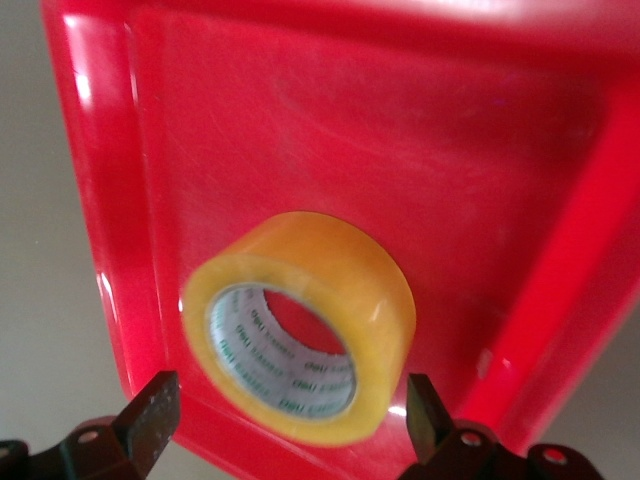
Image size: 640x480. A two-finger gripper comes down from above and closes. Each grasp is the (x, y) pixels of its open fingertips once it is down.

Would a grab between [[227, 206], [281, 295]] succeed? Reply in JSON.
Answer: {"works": true}

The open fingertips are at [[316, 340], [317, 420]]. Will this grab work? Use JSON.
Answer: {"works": true}

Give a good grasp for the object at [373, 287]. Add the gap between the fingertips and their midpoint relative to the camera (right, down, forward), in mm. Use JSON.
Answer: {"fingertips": [[341, 350], [407, 401]], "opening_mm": 43, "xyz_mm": [27, 70, 202]}

